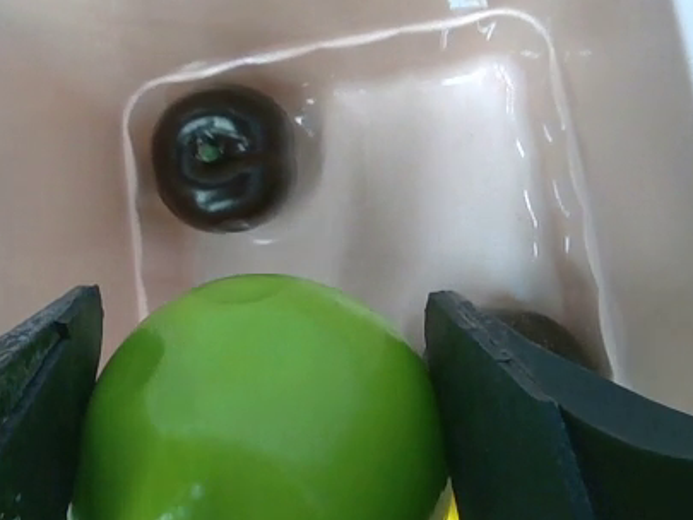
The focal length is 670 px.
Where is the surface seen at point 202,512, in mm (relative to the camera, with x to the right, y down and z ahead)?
(-21, 36, 98)

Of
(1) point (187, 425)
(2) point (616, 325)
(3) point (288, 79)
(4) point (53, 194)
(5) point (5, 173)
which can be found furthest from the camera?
(3) point (288, 79)

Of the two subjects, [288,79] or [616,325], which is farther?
[288,79]

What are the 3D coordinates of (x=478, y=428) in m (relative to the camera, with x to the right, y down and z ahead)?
(0.022, 0.029, 0.120)

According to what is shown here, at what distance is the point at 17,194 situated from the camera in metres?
0.22

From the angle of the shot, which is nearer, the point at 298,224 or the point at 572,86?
the point at 572,86

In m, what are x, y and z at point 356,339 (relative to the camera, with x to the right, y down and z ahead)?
(0.002, 0.014, 0.123)

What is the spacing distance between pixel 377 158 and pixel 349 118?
2.3 centimetres

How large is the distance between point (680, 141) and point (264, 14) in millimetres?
148

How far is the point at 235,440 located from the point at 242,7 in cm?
18.4

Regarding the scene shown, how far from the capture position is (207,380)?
0.11 m

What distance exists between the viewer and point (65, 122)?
0.809 ft

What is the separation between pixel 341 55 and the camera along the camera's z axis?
0.962ft

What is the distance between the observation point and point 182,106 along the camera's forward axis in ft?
0.88

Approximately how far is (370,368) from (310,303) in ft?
0.06

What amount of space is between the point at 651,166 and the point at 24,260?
0.20 m

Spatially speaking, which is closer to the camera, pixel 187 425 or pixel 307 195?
pixel 187 425

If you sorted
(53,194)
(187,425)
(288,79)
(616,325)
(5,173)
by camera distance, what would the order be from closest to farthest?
(187,425), (5,173), (53,194), (616,325), (288,79)

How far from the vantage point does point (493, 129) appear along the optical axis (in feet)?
1.00

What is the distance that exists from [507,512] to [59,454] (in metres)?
0.07

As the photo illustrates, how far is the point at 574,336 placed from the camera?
286 mm

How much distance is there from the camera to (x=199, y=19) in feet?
0.79

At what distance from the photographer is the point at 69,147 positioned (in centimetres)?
25.0
